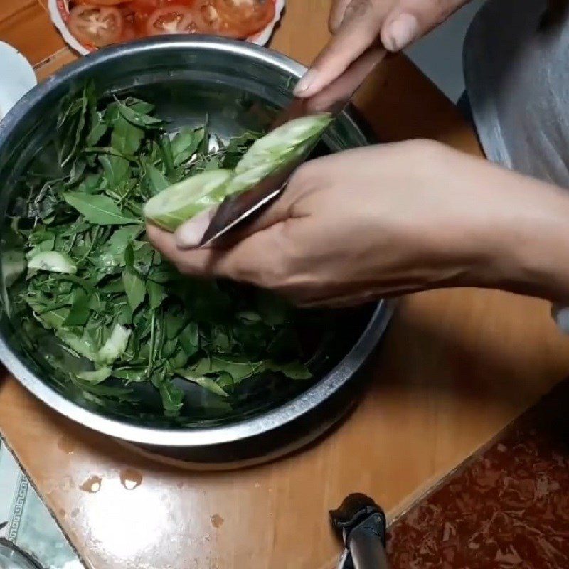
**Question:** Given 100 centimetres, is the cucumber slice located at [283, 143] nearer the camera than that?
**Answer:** Yep.

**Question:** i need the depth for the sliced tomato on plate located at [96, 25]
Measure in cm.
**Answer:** Around 90.0 centimetres.

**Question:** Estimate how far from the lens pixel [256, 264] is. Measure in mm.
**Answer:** Around 596 millimetres.

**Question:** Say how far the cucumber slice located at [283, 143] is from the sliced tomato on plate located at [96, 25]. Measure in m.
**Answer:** Around 0.396 metres.

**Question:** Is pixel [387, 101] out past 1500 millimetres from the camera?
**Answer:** Nope.

